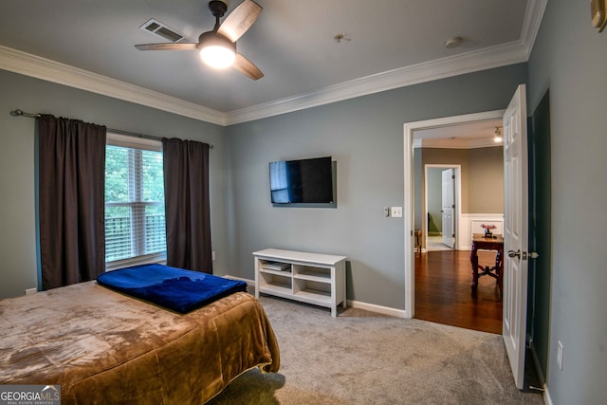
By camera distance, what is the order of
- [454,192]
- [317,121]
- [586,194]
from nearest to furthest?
[586,194], [317,121], [454,192]

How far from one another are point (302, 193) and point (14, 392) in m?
2.94

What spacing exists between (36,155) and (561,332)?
14.0ft

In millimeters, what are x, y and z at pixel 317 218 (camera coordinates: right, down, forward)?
(180, 211, 3662)

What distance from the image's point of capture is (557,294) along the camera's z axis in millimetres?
1649

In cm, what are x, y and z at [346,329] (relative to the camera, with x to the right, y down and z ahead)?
(43, 127, 280)

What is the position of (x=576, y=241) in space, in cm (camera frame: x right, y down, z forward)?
(132, 19, 135)

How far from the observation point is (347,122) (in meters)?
3.37

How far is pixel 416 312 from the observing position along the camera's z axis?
3.19 metres

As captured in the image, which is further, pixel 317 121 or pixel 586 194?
pixel 317 121

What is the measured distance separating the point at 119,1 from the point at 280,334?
116 inches

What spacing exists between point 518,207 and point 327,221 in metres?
2.04

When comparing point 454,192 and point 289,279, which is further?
point 454,192

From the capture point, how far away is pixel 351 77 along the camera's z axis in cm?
311

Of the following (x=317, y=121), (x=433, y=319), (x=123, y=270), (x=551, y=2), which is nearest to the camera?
(x=551, y=2)

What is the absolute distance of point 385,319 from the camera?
9.96 ft

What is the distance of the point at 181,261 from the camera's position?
12.3 ft

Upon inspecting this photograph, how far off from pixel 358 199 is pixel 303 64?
159 centimetres

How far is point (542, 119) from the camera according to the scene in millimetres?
1960

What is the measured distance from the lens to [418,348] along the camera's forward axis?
2424 millimetres

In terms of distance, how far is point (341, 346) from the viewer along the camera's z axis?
248 cm

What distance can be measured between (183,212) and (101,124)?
1.36 m

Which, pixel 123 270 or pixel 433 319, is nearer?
pixel 123 270
